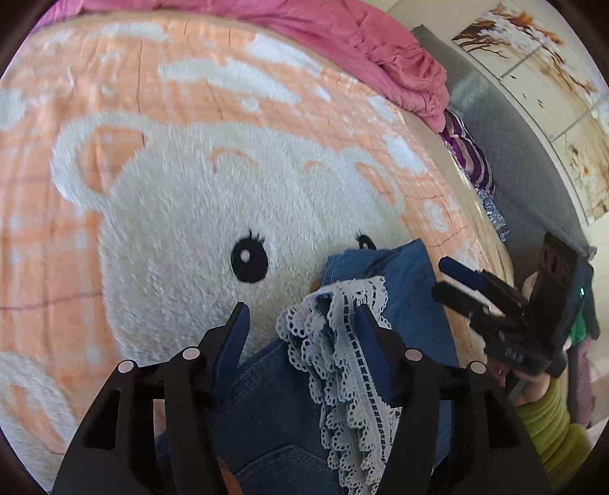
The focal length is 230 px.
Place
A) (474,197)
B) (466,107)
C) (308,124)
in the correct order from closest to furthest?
(308,124)
(474,197)
(466,107)

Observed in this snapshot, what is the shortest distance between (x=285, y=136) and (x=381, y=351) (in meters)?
0.207

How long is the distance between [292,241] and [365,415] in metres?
0.122

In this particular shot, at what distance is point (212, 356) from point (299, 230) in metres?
0.118

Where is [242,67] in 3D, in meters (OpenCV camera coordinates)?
(-0.078, -0.238, 0.228)

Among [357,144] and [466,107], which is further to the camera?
[466,107]

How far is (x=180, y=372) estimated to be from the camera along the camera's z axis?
0.203ft

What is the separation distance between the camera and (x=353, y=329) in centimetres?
11.1

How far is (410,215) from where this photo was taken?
29.0 cm

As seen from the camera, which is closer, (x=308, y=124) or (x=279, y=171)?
(x=279, y=171)

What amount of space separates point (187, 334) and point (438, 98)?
125.7 centimetres

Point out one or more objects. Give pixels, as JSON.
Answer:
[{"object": "lace hem", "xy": [342, 365]}]

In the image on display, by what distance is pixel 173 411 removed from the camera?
4.6cm

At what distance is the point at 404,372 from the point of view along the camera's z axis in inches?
2.64

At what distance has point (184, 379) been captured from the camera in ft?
0.195

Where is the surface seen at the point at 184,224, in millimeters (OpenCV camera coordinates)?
(-70, -16, 127)

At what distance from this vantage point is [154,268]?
10.7cm

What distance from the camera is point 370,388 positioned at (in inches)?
3.82
